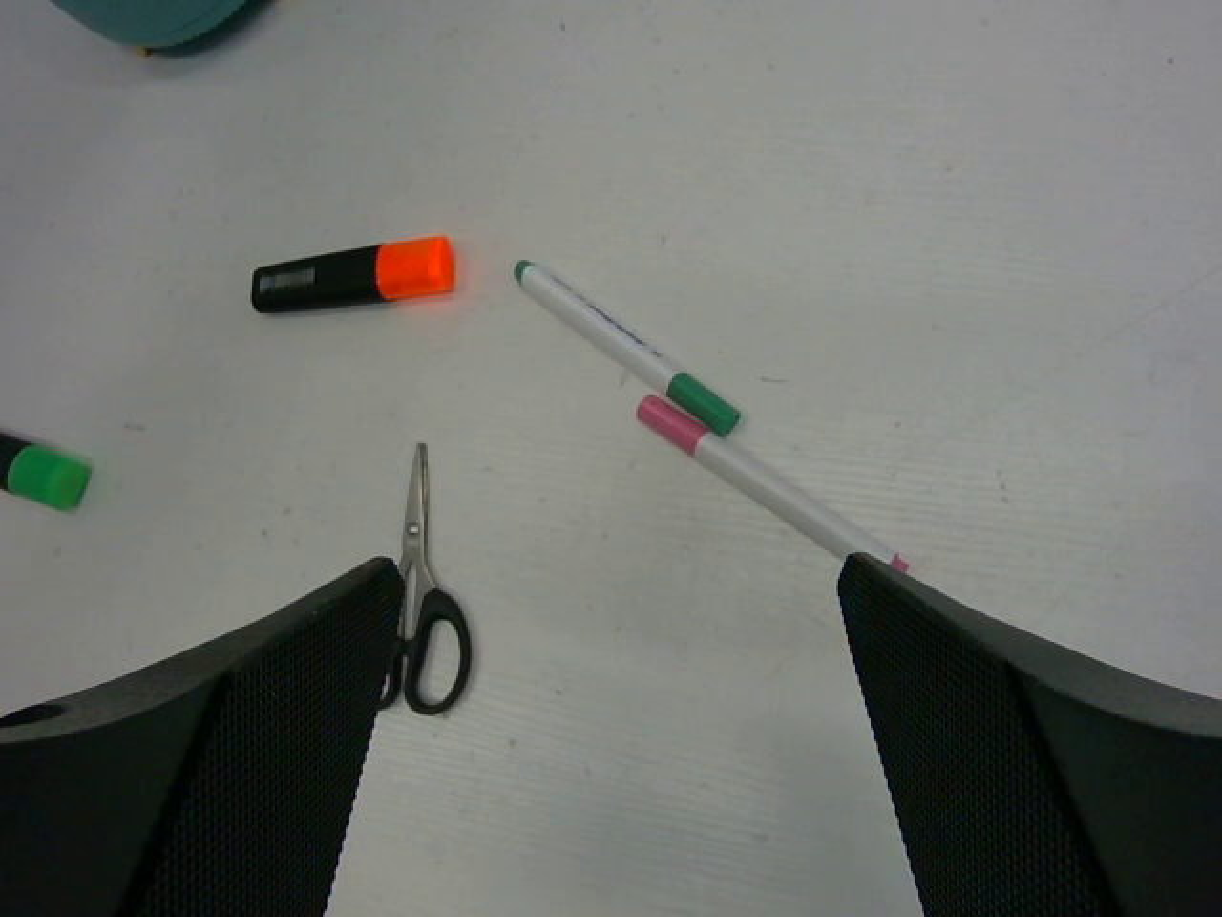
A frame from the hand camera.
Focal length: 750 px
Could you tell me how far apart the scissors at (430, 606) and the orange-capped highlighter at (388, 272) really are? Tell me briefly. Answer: The distance is about 15.3 centimeters.
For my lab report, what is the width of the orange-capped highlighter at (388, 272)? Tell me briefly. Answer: Best guess: 2.5 centimeters.
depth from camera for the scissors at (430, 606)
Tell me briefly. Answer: It's roughly 32.1 centimeters from the lens.
